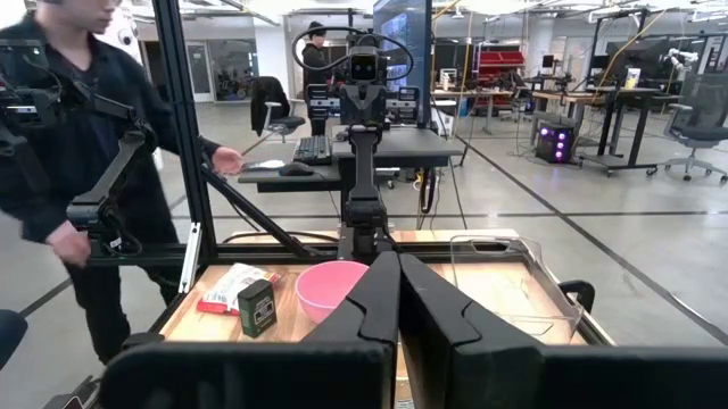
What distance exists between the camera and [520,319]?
637 millimetres

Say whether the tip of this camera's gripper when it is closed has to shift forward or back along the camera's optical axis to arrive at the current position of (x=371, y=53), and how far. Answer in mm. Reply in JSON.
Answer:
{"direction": "forward", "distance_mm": 477}

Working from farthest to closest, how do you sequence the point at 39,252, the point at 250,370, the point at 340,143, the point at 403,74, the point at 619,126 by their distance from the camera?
the point at 619,126
the point at 39,252
the point at 340,143
the point at 403,74
the point at 250,370

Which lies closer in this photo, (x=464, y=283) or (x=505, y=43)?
(x=464, y=283)

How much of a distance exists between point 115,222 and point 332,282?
1.690 feet

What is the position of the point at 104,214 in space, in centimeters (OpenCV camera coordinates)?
(-54.8, 1.6, 76.9)

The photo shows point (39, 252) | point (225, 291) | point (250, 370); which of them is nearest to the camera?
point (250, 370)

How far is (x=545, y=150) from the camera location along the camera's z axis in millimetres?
4659

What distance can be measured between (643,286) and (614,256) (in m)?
0.363

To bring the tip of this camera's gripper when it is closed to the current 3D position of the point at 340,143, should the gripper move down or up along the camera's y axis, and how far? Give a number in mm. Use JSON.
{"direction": "up", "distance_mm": 260}

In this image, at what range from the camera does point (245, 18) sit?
467.8cm

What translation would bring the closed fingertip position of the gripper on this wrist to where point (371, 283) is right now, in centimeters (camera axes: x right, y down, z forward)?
(-0.9, -0.1, -2.7)

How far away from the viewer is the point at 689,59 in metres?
4.017

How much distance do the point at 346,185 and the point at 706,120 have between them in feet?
14.532

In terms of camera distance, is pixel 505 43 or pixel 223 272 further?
pixel 505 43

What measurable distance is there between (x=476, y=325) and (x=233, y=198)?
30.72 inches

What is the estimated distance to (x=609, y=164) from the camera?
4312 mm

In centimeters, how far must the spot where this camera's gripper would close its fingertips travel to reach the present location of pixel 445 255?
78.4

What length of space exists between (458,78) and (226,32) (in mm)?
3075

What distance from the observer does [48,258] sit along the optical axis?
2554mm

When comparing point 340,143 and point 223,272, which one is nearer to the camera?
point 223,272

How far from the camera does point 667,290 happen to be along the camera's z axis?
214.1cm

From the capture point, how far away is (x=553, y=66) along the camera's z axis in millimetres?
4791

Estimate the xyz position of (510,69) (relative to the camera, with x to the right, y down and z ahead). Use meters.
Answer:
(1.885, -1.773, 4.756)

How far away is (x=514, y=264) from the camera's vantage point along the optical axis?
84.6cm

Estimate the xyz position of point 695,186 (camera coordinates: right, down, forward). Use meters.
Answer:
(3.470, -0.207, 3.834)

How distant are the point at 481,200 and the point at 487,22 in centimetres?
279.5
